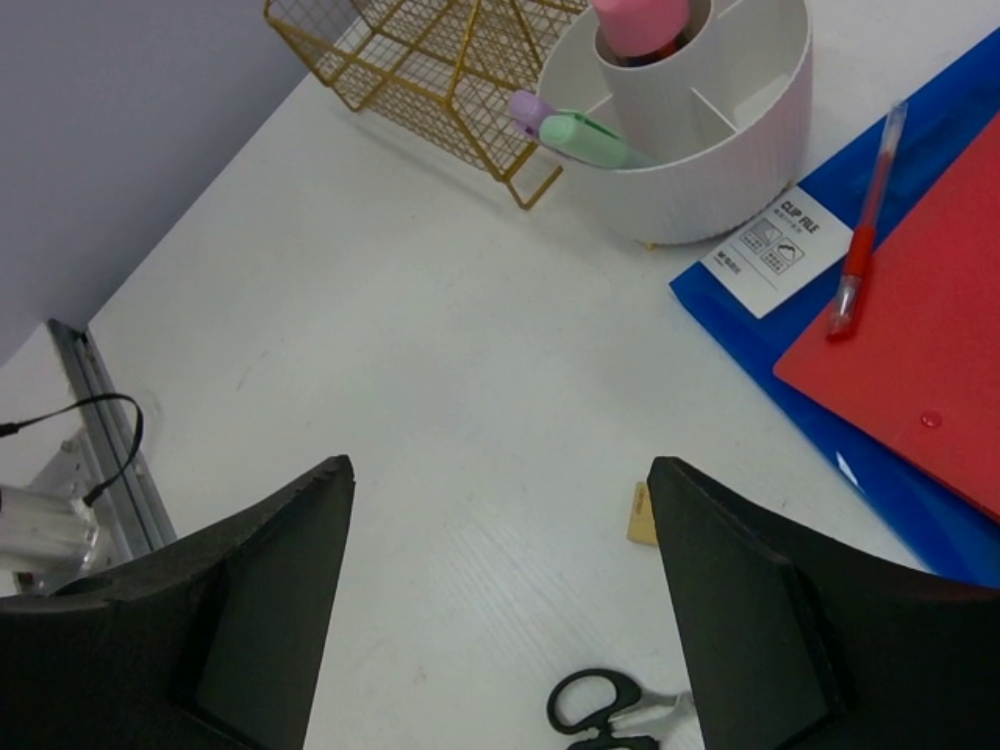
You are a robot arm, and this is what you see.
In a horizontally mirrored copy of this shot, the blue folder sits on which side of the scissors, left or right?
Left
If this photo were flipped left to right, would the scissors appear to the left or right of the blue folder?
Right
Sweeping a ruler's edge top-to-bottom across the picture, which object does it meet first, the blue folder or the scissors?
The blue folder
